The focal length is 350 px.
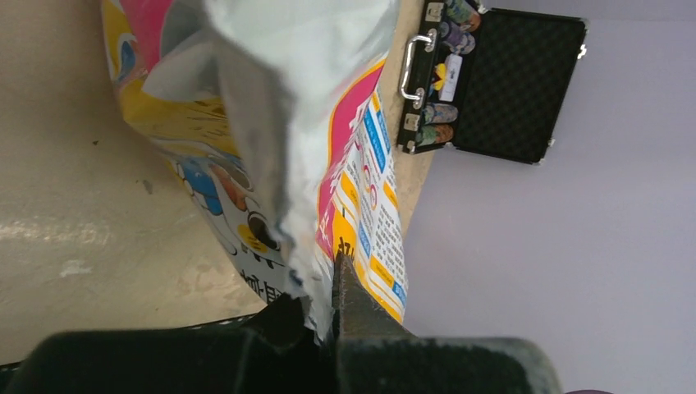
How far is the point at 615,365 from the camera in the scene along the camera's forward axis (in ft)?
2.292

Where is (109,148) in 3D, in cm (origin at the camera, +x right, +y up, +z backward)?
(-17.8, 3.7, -25.5)

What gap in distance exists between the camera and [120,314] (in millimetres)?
302

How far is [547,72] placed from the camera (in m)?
0.723

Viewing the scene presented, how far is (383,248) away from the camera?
23.3cm

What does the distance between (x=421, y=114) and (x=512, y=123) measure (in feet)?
0.891

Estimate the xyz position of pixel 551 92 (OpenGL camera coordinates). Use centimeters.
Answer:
(41.2, 22.5, -72.9)

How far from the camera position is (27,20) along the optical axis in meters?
0.200

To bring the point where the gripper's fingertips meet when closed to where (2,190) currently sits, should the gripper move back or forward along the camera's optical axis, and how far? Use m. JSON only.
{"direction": "forward", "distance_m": 0.064}

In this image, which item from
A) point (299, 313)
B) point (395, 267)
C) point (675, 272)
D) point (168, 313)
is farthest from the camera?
point (675, 272)

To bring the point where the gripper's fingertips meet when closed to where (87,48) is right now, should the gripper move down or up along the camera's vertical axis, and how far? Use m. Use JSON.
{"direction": "up", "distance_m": 0.123}

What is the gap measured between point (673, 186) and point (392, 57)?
0.620 m

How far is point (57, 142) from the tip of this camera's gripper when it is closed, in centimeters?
21.2

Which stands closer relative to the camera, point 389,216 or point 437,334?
point 389,216

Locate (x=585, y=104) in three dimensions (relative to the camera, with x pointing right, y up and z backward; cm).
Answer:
(51.0, 21.0, -76.7)

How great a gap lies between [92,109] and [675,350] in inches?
38.05

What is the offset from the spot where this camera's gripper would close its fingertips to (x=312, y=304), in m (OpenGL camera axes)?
(-0.002, -0.002, 0.059)

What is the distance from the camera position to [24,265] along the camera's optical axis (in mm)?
234

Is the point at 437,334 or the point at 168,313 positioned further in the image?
the point at 437,334

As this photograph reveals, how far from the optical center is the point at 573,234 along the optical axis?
29.64 inches

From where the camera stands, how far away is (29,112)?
0.695ft

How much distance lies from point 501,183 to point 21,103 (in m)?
0.822

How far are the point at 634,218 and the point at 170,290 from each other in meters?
0.839

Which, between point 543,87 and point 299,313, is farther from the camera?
point 543,87

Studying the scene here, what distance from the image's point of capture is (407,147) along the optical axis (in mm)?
651

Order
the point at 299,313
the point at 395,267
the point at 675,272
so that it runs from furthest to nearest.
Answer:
the point at 675,272 → the point at 395,267 → the point at 299,313

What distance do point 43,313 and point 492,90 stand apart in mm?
806
